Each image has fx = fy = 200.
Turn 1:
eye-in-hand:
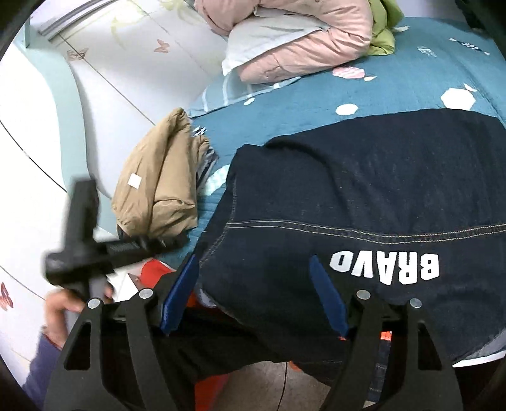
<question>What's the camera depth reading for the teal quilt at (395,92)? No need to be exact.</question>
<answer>24 cm</answer>
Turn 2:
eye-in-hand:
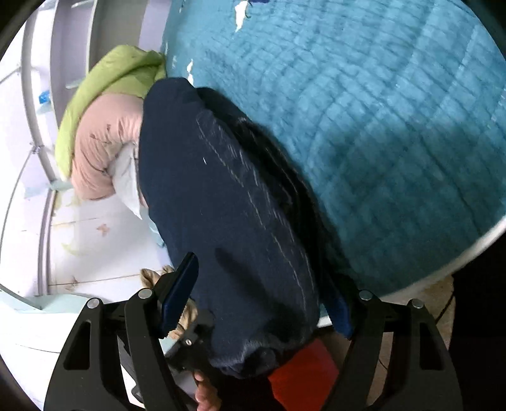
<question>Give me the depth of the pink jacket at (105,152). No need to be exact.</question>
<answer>50 cm</answer>
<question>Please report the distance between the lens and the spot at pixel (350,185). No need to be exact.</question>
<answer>9 cm</answer>
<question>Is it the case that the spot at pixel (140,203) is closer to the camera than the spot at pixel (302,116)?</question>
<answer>no</answer>
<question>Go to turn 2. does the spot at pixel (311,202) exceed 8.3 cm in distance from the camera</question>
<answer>yes</answer>
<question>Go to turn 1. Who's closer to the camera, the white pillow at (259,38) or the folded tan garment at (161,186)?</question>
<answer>the folded tan garment</answer>
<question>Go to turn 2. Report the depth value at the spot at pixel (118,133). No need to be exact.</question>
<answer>46 cm</answer>
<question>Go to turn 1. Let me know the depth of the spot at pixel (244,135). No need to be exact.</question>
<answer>46 cm</answer>
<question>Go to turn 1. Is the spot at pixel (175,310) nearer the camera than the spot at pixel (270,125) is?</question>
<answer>yes</answer>
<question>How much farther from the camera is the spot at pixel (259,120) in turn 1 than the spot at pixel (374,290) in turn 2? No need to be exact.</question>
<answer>37 cm</answer>
